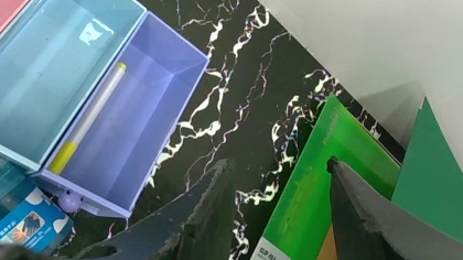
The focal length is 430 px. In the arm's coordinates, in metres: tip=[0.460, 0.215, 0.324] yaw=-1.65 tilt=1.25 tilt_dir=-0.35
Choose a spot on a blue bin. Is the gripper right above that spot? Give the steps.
Blue bin: pixel (18, 98)
Spot straight below the gripper: (78, 211)
Offset right in the image: about -0.053 m
Offset up in the image: about 0.095 m
Image right, in the arm's axes = (cos(yaw), sin(yaw)) = (cos(-1.65), sin(-1.65)) = (-0.079, -0.997)
Image up, in the arm's axes = (-sin(yaw), cos(yaw)) = (0.997, -0.079)
Move = offset right * image right + offset up * image up = -0.053 * (-0.079, -0.997) + 0.095 * (0.997, -0.079) = (0.099, 0.045) m
Target = tip + move = (0.460, 0.215) + (0.099, 0.045) = (0.559, 0.260) m
Length of the move = sqrt(0.099^2 + 0.045^2) = 0.109 m
Lined up (within 0.02 m)? 0.109 >= 0.02, so no
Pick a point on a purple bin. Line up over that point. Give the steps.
Purple bin: pixel (106, 174)
Spot straight below the gripper: (78, 211)
Offset right in the image: about 0.028 m
Offset up in the image: about 0.036 m
Image right, in the arm's axes = (cos(yaw), sin(yaw)) = (cos(-1.65), sin(-1.65)) = (-0.079, -0.997)
Image up, in the arm's axes = (-sin(yaw), cos(yaw)) = (0.997, -0.079)
Move = offset right * image right + offset up * image up = 0.028 * (-0.079, -0.997) + 0.036 * (0.997, -0.079) = (0.034, -0.031) m
Target = tip + move = (0.460, 0.215) + (0.034, -0.031) = (0.494, 0.184) m
Length of the move = sqrt(0.034^2 + (-0.031)^2) = 0.046 m
Lined up before the move (within 0.02 m)? 0.046 >= 0.02, so no
